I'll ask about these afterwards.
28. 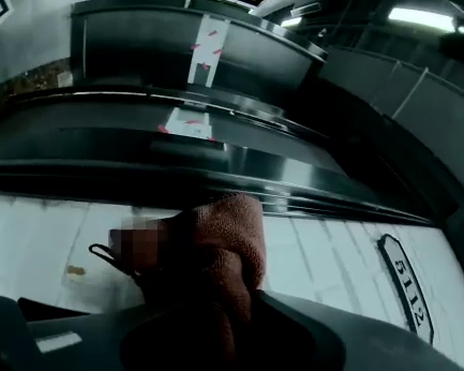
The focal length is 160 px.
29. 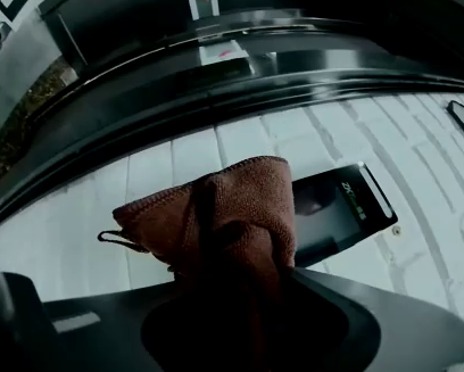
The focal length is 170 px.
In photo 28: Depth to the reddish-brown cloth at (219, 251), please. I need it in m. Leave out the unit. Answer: 0.09
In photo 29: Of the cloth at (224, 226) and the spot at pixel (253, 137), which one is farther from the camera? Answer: spot at pixel (253, 137)
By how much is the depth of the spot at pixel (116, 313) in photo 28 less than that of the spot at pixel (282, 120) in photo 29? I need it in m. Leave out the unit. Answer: 0.12
